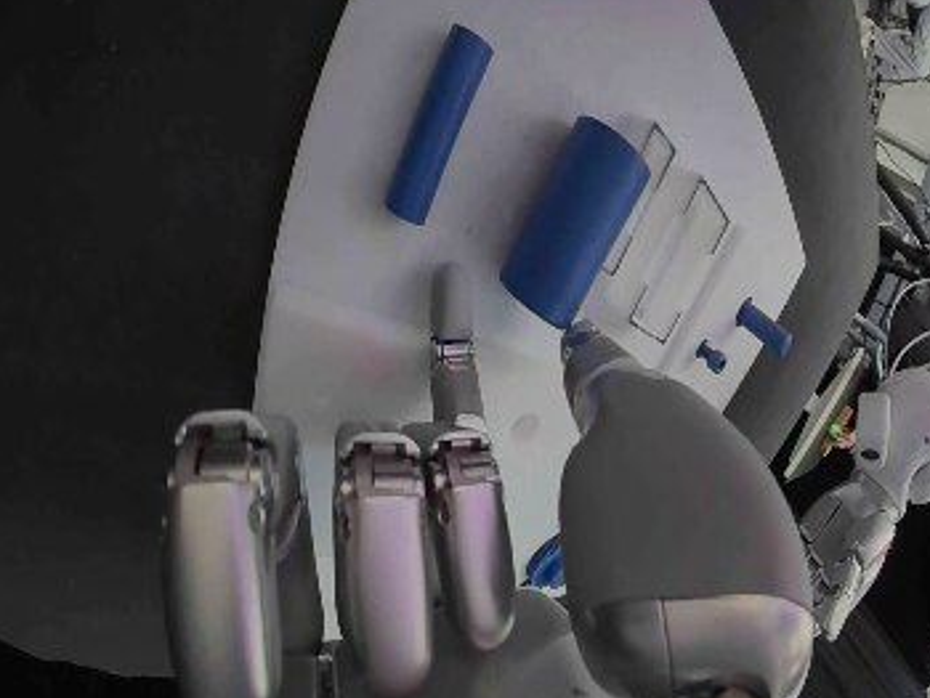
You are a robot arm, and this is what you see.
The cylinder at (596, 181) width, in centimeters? Roughly 3.1 cm.
